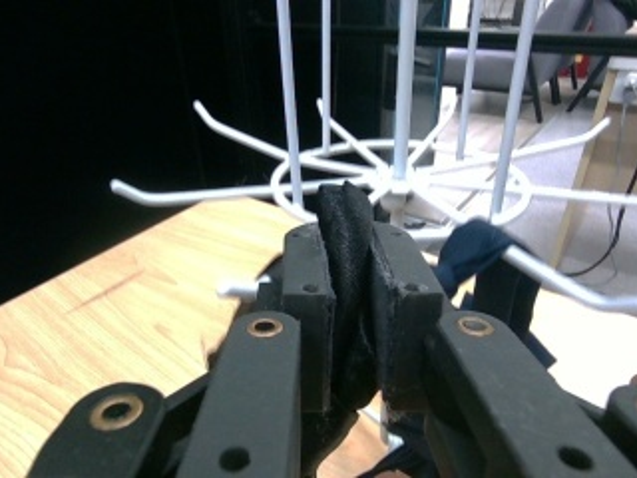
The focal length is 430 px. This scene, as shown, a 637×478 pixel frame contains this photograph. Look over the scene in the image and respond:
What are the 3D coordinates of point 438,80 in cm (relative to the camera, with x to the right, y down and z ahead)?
(49.2, -64.7, 177.5)

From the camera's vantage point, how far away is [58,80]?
0.981 m

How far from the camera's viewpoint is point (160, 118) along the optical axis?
1235mm

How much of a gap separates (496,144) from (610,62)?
1.495 m

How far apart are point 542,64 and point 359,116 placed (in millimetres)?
2146

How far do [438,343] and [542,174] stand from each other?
2417 millimetres

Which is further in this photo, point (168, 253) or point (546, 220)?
point (546, 220)

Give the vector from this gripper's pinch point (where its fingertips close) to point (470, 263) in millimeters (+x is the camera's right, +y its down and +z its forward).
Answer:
(37, 1, 11)

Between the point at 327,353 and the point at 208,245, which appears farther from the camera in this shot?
the point at 208,245

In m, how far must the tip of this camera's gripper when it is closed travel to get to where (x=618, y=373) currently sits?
0.336

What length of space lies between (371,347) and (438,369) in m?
0.019

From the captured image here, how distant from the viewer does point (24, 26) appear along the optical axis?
90.1 centimetres

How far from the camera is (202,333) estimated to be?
39.2cm

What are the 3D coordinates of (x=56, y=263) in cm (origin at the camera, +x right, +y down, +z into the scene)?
(-67.2, 6.4, 109.1)

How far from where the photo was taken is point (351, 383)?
0.089 m

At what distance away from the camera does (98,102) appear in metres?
1.072

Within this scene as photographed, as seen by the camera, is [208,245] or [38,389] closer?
[38,389]

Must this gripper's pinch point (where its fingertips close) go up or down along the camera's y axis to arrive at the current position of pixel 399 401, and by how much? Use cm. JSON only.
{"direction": "down", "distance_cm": 2.4}

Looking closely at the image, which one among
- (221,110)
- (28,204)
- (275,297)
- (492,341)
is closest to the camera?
(492,341)

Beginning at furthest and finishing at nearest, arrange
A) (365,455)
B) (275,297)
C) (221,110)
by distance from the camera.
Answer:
1. (221,110)
2. (365,455)
3. (275,297)

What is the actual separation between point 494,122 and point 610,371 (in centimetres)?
287.0

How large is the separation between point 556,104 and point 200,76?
2821 millimetres

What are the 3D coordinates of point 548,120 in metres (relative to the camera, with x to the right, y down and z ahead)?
(1.520, -0.783, 2.878)

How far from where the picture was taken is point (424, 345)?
78 millimetres

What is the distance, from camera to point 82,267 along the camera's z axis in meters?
0.487

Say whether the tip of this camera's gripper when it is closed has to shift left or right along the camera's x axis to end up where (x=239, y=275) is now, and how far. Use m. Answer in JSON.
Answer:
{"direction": "left", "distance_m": 0.091}

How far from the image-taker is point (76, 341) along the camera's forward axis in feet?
1.273
